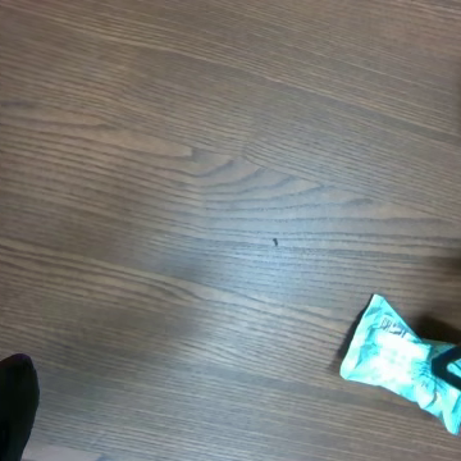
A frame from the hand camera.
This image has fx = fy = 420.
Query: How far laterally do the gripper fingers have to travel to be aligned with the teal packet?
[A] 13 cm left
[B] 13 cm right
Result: B
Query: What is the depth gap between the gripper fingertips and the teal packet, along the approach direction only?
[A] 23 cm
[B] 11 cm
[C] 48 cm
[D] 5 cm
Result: A
